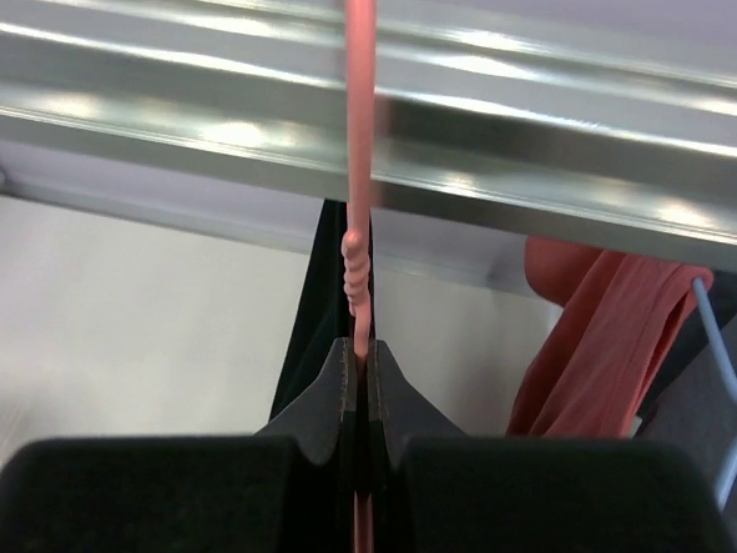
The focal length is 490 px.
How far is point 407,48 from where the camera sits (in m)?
0.087

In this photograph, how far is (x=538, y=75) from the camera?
84 millimetres

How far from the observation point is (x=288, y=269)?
2.143 feet

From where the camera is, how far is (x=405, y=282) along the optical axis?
65.7 centimetres

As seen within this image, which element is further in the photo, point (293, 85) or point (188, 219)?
point (188, 219)

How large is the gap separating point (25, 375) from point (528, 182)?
64.0 cm

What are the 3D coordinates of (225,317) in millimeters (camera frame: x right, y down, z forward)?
(-179, 52, 609)

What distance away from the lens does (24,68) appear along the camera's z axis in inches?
3.75

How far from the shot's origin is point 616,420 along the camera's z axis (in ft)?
0.773

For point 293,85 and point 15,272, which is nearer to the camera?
point 293,85

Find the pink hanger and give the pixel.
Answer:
[359, 132]

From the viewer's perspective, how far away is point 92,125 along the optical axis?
0.324ft

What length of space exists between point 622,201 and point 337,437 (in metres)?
0.069

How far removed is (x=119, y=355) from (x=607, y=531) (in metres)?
0.632

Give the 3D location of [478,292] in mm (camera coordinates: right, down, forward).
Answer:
(147, 22, 657)

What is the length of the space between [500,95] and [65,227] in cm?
72.6

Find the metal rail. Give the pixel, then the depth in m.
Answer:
(488, 120), 0.087 m

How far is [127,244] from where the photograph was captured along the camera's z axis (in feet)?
2.151
